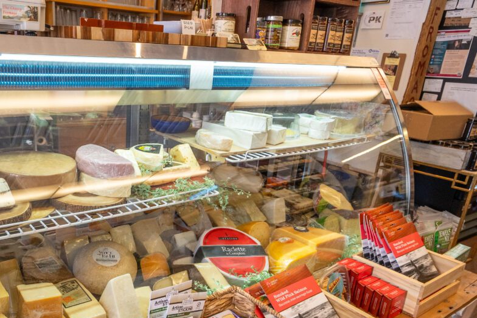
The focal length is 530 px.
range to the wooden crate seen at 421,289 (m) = 1.39
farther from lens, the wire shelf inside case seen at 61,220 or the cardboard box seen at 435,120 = cardboard box
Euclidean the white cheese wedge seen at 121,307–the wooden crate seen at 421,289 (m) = 0.81
